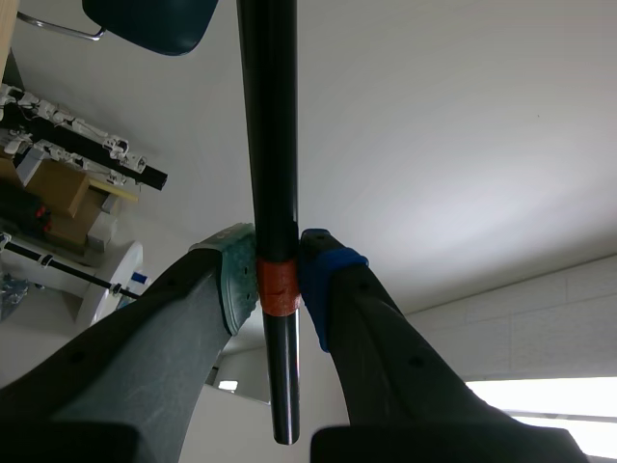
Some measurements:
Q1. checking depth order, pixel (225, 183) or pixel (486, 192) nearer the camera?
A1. Pixel (486, 192), I think.

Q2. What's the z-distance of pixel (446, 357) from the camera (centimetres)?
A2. 216 cm from the camera.

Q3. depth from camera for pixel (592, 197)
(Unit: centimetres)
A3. It's roughly 131 cm from the lens.

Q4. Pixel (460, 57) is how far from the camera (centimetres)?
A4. Depth: 102 cm.

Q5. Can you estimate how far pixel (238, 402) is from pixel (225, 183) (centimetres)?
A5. It comes to 154 cm.

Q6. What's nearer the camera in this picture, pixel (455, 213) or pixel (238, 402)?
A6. Pixel (455, 213) is the nearer one.

